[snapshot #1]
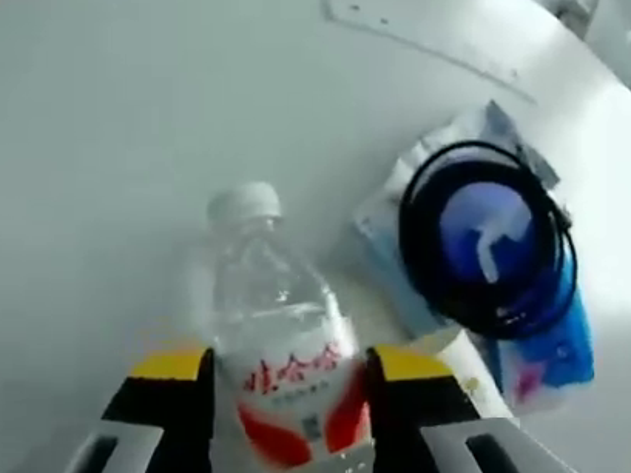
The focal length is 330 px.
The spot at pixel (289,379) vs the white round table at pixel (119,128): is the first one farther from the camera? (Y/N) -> N.
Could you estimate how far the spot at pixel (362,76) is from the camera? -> Around 235 millimetres.
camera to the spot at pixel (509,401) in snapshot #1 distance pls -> Around 167 millimetres.
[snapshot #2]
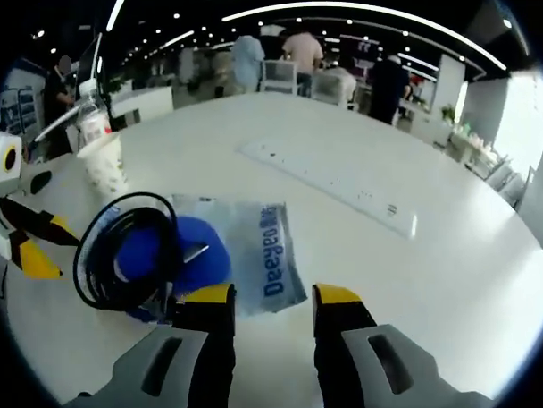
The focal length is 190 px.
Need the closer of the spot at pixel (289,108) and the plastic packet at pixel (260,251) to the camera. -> The plastic packet at pixel (260,251).
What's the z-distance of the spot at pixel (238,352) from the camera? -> Around 97 millimetres.
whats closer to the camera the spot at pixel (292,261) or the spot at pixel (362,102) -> The spot at pixel (292,261).
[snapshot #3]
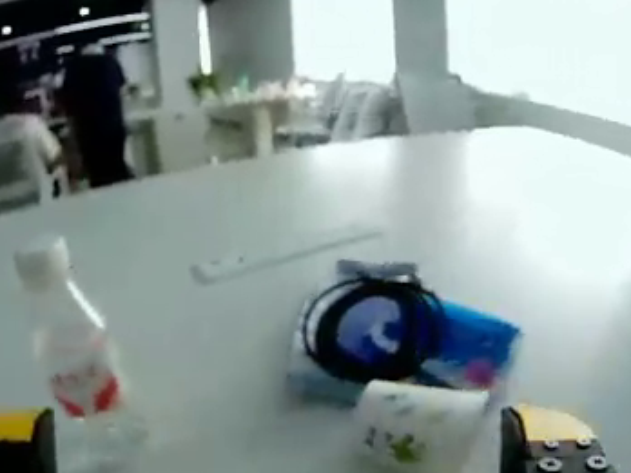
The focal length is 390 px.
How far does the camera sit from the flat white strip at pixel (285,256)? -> Around 524 millimetres.
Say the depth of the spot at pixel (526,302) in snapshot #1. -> Around 167 millimetres.
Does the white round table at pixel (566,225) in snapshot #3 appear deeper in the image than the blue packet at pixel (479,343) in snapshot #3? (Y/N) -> Y.
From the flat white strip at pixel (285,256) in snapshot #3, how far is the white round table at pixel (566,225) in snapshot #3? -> Around 528 millimetres.
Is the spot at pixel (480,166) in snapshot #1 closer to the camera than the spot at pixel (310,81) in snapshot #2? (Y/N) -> Y.
